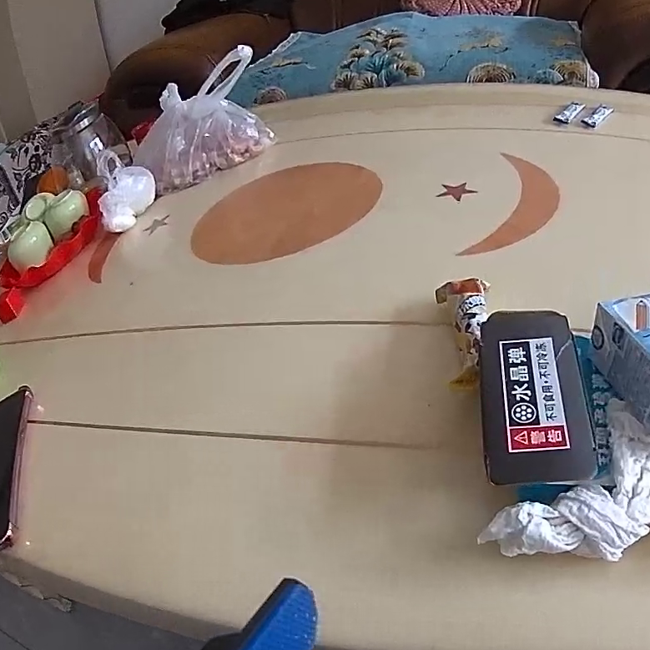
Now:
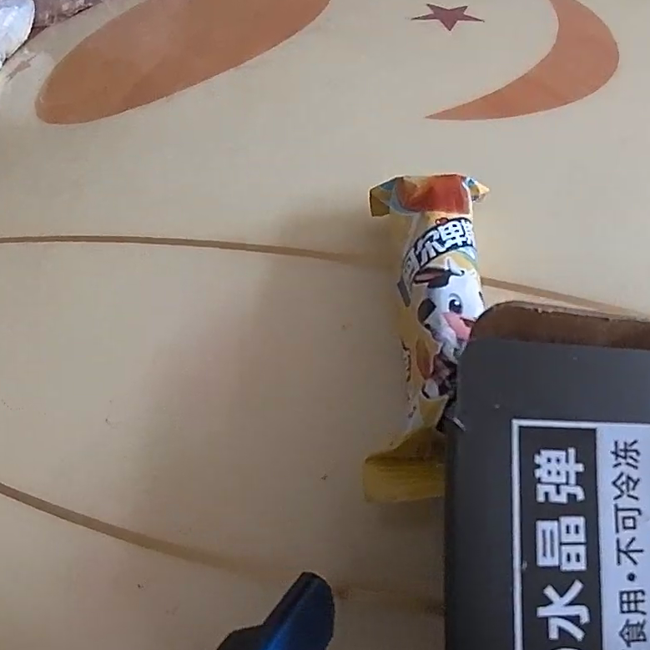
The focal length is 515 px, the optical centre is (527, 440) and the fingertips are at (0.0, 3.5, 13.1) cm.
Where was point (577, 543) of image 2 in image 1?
[524, 373]
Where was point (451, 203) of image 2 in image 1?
[473, 289]
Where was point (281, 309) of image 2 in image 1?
[401, 345]
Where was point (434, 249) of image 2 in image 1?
[468, 306]
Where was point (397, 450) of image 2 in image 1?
[461, 375]
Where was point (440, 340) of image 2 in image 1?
[474, 334]
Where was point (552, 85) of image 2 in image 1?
[521, 225]
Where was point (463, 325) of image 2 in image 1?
[480, 325]
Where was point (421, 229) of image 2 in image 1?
[461, 300]
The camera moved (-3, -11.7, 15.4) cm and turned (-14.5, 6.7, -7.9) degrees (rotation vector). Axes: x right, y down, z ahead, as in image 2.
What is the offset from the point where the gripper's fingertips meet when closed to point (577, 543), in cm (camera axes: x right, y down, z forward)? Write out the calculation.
In image 1: (524, 373)
Lens distortion: small
With the camera's turn undone = (524, 373) rotated by (14.5, -6.7, 7.9) degrees = (480, 228)
Parallax in y = 228 - 543 = -315 px
Pixels from centre = 228 - 440 = -212 px
Depth = (focal length * move down - pixels from centre * move ahead) / parallax = (515 * (-11.7) - (-212) * 15.4) / (-315) = (-6025.5 - (-3264.8)) / (-315) = -2760.7 / (-315) = 8.8 cm
Right of the camera = (x - centre x) * depth / focal length = (577 - 527) * 8.8 / 515 = 0.9 cm
Down from the camera = (y - centre y) * depth / focal length = (543 - 440) * 8.8 / 515 = 1.8 cm
From the fingertips = (right, down, depth) - fingertips = (0.9, 1.8, 8.8) - (0.0, 3.5, 13.1) = (0.9, -1.7, -4.3) cm
Would the fingertips close on that exact spot? no
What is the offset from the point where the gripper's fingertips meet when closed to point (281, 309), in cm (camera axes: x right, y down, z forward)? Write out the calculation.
In image 1: (401, 345)
Lens distortion: large, but it mostly cancels out here
With the camera's turn undone = (401, 345) rotated by (14.5, -6.7, 7.9) degrees = (346, 170)
Parallax in y = 170 - 309 = -139 px
Pixels from centre = 170 - 440 = -270 px
Depth = (focal length * move down - pixels from centre * move ahead) / parallax = (515 * (-11.7) - (-270) * 15.4) / (-139) = (-6025.5 - (-4158)) / (-139) = -1867.5 / (-139) = 13.4 cm
Right of the camera ≈ -7.1 cm
Down from the camera ≈ -3.8 cm
From the fingertips = (right, down, depth) - fingertips = (-7.1, -3.8, 13.4) - (0.0, 3.5, 13.1) = (-7.1, -7.3, 0.3) cm
Would the fingertips close on that exact spot? no
